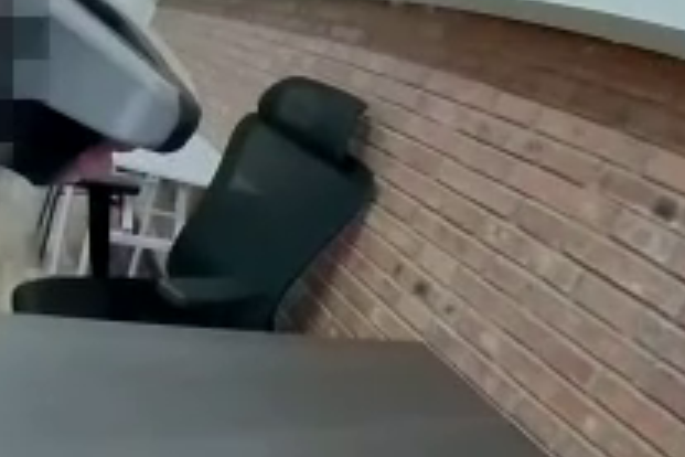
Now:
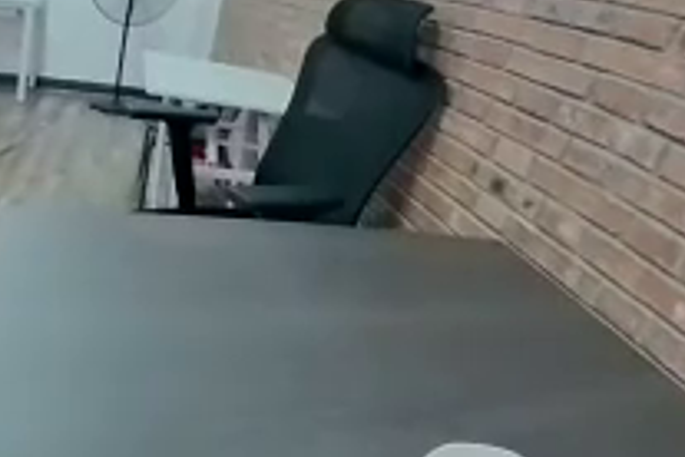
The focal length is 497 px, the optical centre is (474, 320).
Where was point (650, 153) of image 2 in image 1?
[567, 279]
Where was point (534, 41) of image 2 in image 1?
[464, 156]
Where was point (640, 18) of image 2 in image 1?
[565, 152]
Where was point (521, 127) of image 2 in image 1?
[446, 236]
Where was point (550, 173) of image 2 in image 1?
[473, 284]
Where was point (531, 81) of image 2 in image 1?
[458, 193]
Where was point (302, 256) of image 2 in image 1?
[244, 373]
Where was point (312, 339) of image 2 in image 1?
out of view
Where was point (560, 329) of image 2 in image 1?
[483, 441]
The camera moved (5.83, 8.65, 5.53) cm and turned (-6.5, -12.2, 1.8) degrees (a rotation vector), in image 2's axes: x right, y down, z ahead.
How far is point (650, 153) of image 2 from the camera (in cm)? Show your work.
Match in image 1: (567, 279)
Lens distortion: too large to triangulate
Depth by eye ≈ 71.3 cm
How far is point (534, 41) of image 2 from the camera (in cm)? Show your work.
Match in image 1: (464, 156)
Lens distortion: too large to triangulate
Depth by eye ≈ 88.0 cm
